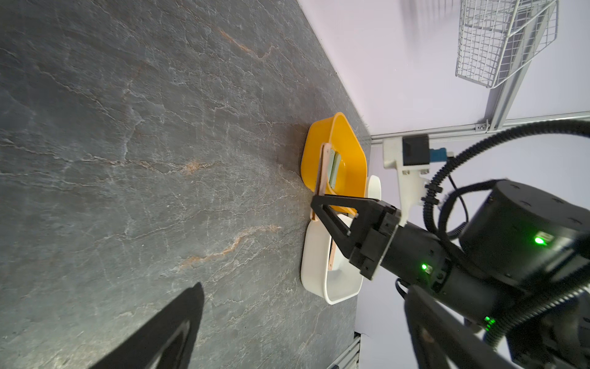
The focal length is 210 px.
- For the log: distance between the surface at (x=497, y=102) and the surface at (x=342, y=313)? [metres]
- approx 0.74m
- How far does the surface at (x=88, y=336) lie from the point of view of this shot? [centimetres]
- I'd say 17cm.
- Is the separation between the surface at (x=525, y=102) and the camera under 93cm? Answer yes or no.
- yes
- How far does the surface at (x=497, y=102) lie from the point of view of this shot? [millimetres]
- Somewhere near 608mm.
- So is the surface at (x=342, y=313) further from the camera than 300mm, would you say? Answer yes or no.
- yes
